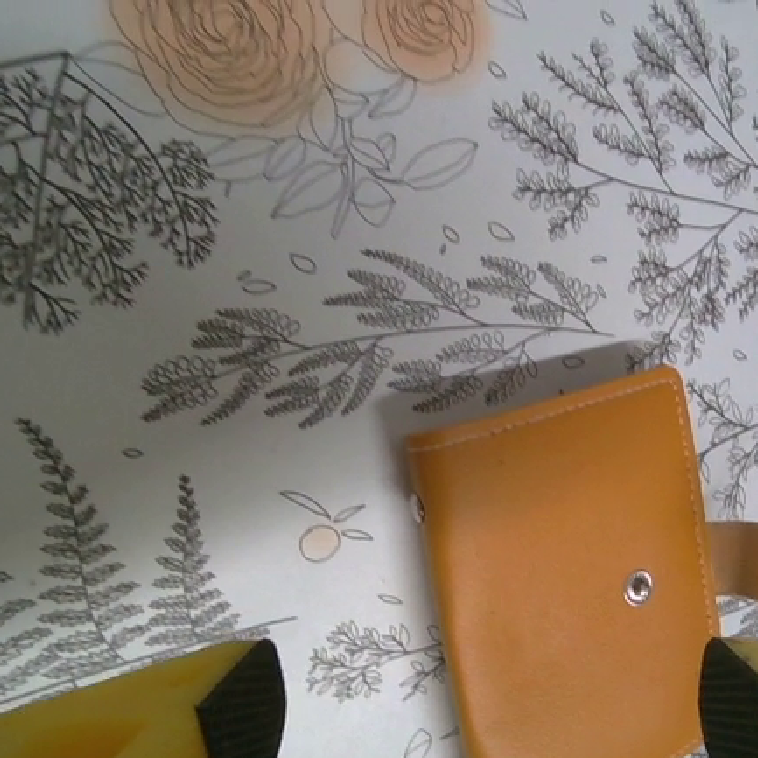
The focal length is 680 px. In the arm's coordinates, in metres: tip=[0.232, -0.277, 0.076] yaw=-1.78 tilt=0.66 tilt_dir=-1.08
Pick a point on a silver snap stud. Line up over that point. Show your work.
Silver snap stud: pixel (638, 587)
Spot straight below the gripper: (345, 571)
Offset right in the image: about 0.070 m
Offset up in the image: about -0.012 m
Image right, in the arm's axes = (cos(yaw), sin(yaw)) = (cos(-1.78), sin(-1.78)) = (-0.208, -0.978)
Image up, in the arm's axes = (-sin(yaw), cos(yaw)) = (0.978, -0.208)
Move = offset right * image right + offset up * image up = 0.070 * (-0.208, -0.978) + (-0.012) * (0.978, -0.208) = (-0.026, -0.066) m
New position = tip + move = (0.232, -0.277) + (-0.026, -0.066) = (0.206, -0.343) m
Distance to move = sqrt((-0.026)^2 + (-0.066)^2) = 0.071 m
Lined up before moving (within 0.02 m)? 0.071 >= 0.02, so no
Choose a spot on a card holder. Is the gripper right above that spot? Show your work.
Card holder: pixel (580, 564)
Spot straight below the gripper: (345, 571)
Offset right in the image: about 0.052 m
Offset up in the image: about -0.003 m
Image right, in the arm's axes = (cos(yaw), sin(yaw)) = (cos(-1.78), sin(-1.78)) = (-0.208, -0.978)
Image up, in the arm's axes = (-sin(yaw), cos(yaw)) = (0.978, -0.208)
Move = offset right * image right + offset up * image up = 0.052 * (-0.208, -0.978) + (-0.003) * (0.978, -0.208) = (-0.014, -0.050) m
New position = tip + move = (0.232, -0.277) + (-0.014, -0.050) = (0.218, -0.327) m
Distance to move = sqrt((-0.014)^2 + (-0.050)^2) = 0.052 m
Lined up (within 0.02 m)? 0.052 >= 0.02, so no
